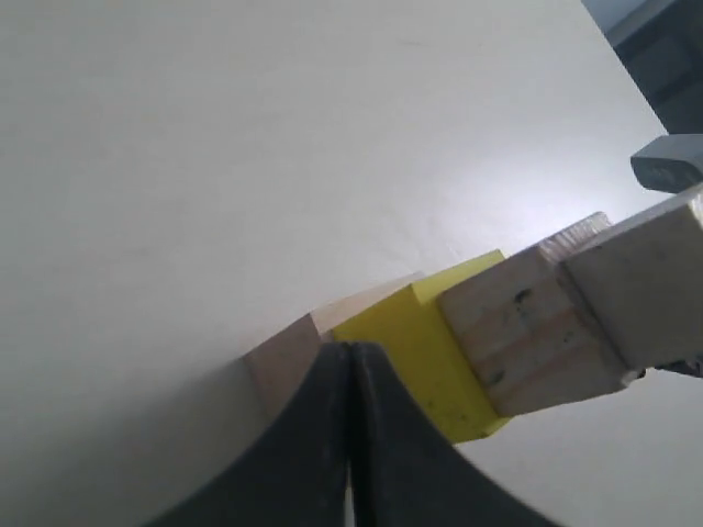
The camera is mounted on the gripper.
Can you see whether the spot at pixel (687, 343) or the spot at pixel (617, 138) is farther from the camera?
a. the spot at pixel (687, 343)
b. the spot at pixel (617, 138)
b.
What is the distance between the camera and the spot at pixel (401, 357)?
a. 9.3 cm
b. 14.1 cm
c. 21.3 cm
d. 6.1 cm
c.
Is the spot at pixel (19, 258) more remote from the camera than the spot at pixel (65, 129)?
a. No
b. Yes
a.
